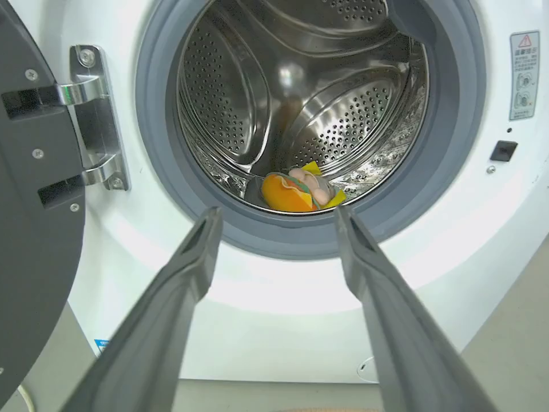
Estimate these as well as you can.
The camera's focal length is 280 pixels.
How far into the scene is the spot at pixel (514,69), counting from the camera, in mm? The spot at pixel (514,69) sits about 238 millimetres away.
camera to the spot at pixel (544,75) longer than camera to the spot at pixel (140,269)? no
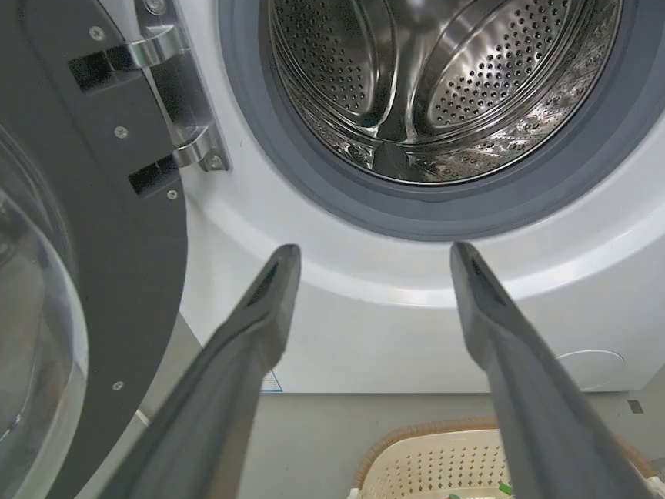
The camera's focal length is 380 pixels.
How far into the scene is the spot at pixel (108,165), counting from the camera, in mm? The spot at pixel (108,165) sits about 253 millimetres away.
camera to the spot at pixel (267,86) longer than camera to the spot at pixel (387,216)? no
